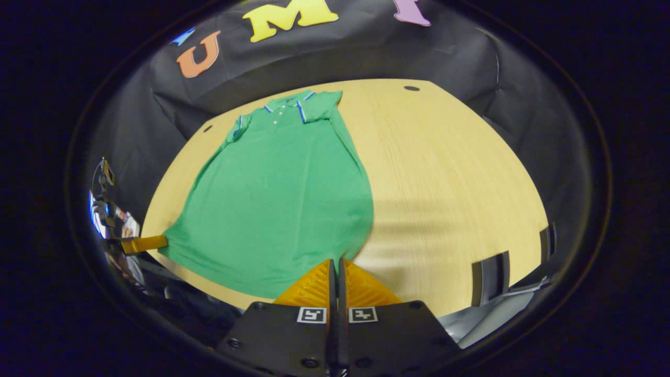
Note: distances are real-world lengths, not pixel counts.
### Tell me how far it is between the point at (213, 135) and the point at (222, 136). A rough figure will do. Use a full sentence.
The straight-line distance between the point at (213, 135) and the point at (222, 136) is 3 in.

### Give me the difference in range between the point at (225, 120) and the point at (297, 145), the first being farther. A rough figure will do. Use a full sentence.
The range offset of the point at (225, 120) beyond the point at (297, 145) is 9 in.

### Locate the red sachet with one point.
There isn't a red sachet in this view.

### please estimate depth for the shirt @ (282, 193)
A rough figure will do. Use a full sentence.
From where the picture was taken, the shirt @ (282, 193) is about 10 in away.

